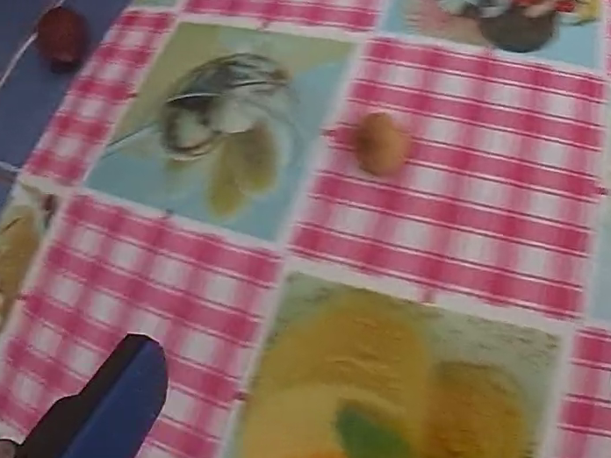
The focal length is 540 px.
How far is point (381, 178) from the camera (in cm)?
23.9
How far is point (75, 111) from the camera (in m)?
0.273
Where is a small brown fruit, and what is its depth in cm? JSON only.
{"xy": [380, 144], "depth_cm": 22.5}
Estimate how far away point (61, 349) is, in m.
0.206
